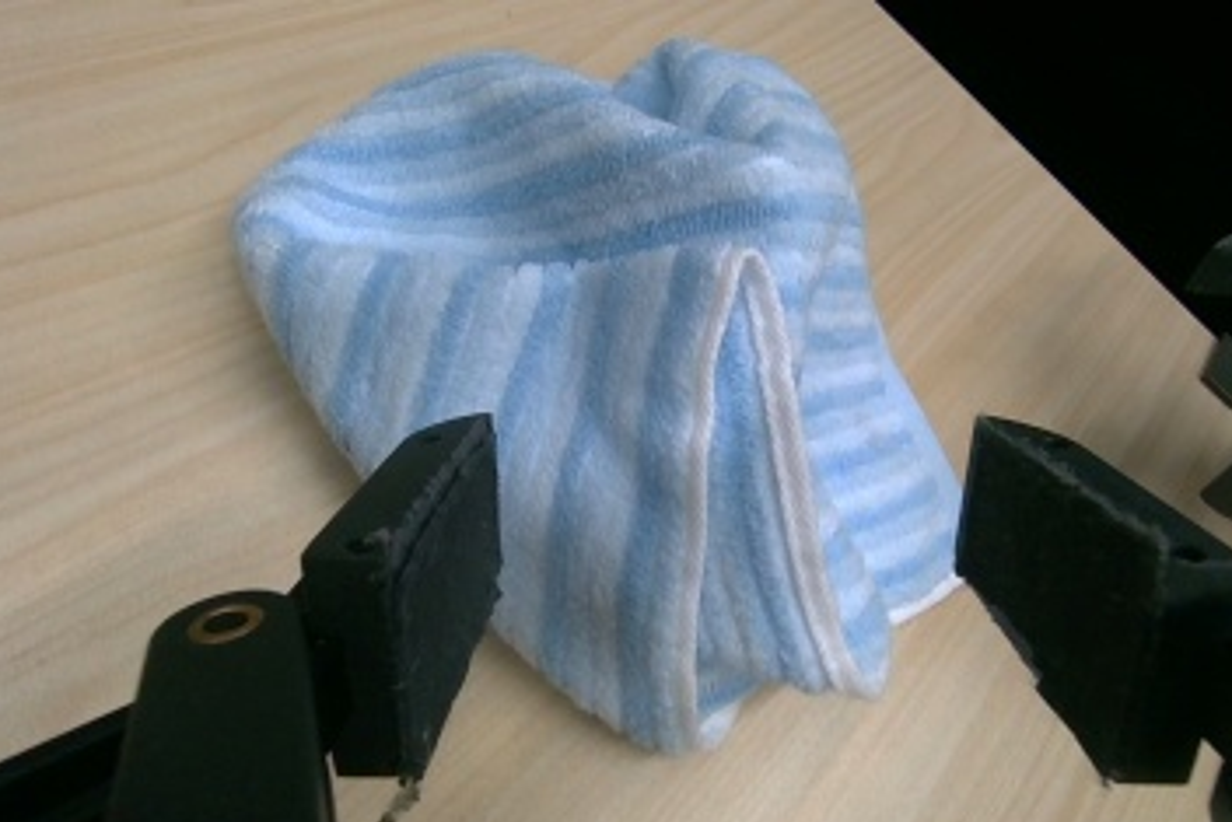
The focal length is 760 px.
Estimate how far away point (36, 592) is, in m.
0.15
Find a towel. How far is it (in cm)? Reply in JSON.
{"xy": [624, 369], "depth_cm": 16.1}
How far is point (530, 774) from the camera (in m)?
0.17
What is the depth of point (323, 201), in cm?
18.4
